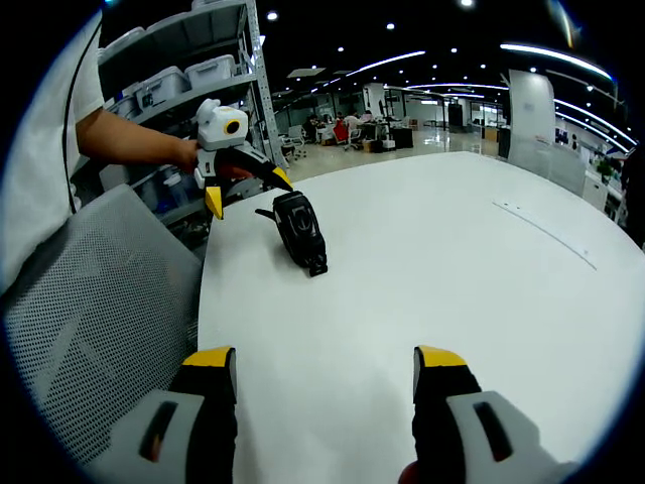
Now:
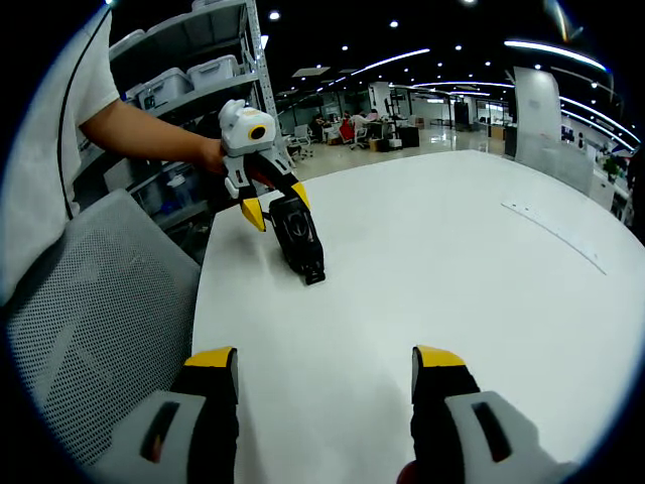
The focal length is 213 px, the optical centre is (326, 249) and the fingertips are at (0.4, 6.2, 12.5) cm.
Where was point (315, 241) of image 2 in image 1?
[318, 235]
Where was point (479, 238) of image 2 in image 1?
[472, 235]
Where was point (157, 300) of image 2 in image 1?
[160, 294]
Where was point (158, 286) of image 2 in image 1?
[161, 281]
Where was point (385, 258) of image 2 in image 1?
[384, 253]
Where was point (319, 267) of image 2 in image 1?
[322, 260]
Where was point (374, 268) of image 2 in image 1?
[374, 262]
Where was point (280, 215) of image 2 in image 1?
[284, 210]
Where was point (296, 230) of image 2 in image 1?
[301, 224]
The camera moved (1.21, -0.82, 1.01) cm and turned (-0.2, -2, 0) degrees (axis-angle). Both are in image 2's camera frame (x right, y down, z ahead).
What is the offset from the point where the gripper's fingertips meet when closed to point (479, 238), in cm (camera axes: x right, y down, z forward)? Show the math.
Same point in image 1: (472, 235)
Lens distortion: too large to triangulate
Estimated depth: about 25.2 cm
Right of the camera: about 22.2 cm
Down from the camera: about -1.6 cm
Offset = (right, down, depth) - fingertips = (22.2, -1.6, 25.2) - (0.4, 6.2, 12.5) = (21.8, -7.8, 12.7) cm
Between the fingers? no
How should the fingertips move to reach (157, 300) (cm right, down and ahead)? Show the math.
Same point in image 1: (160, 294)
Lens distortion: too large to triangulate
Estimated depth: about 20.1 cm
Right of the camera: about -21.2 cm
Down from the camera: about 6.5 cm
Offset = (right, down, depth) - fingertips = (-21.2, 6.5, 20.1) - (0.4, 6.2, 12.5) = (-21.6, 0.3, 7.6) cm
Between the fingers? no
